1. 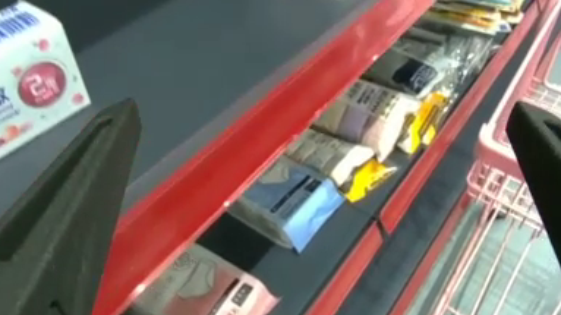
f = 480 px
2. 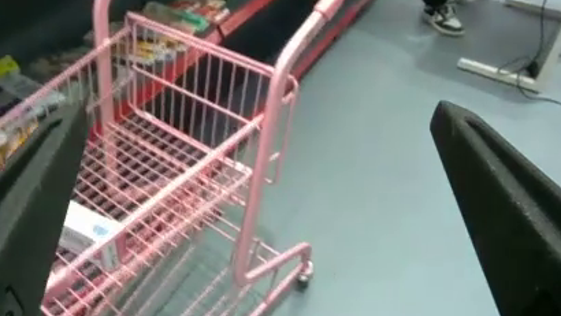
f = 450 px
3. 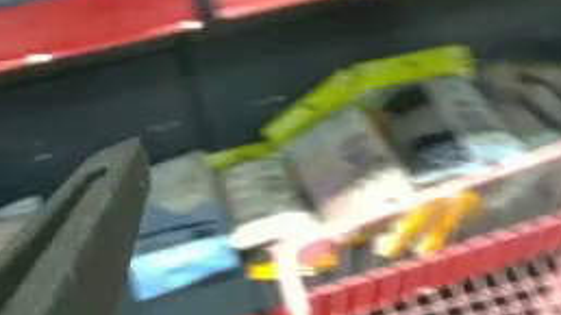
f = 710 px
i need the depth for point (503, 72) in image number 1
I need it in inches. 47.5
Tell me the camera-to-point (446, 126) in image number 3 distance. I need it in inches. 31.9
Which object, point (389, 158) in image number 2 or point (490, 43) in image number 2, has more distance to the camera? point (490, 43) in image number 2
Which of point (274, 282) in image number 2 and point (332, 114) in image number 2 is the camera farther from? point (332, 114) in image number 2
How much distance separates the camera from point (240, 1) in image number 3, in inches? 20.6
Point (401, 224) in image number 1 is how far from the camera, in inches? 47.5
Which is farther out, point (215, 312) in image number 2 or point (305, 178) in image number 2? point (305, 178) in image number 2
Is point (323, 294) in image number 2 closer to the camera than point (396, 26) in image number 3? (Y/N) N.
